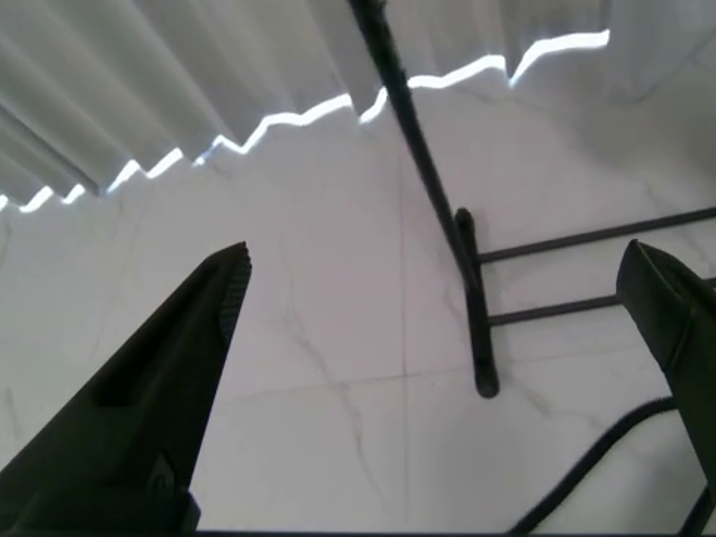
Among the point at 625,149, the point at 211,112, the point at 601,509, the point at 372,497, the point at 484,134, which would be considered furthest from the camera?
the point at 211,112

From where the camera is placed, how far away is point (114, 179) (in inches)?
61.84

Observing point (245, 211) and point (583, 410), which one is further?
point (245, 211)

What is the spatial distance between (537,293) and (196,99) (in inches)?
40.26

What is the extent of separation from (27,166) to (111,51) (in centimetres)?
54.8

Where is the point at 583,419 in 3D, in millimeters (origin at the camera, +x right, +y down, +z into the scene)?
(362, 243, 746)

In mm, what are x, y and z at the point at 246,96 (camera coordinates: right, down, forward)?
(-306, -480, 1375)

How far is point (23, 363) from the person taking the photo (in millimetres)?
1295

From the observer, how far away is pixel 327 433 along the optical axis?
2.931 ft

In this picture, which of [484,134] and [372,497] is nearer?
[372,497]

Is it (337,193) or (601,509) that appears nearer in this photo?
(601,509)

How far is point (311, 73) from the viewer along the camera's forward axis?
4.288 ft

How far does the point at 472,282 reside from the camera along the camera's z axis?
878mm

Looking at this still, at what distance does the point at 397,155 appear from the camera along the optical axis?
1.22 meters

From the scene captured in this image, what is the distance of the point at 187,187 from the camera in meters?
1.45

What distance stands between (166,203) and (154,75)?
1.153 ft

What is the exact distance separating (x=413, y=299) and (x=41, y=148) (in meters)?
1.20

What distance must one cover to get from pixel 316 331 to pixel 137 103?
0.82m

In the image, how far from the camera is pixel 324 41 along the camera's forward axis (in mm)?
1172

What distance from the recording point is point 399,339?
944 millimetres

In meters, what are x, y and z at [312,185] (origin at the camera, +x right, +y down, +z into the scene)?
(-0.114, -0.214, 1.268)

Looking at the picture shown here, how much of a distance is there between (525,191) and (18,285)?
144.5 centimetres

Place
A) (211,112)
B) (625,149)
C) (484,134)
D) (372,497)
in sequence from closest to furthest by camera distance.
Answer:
(372,497) → (625,149) → (484,134) → (211,112)
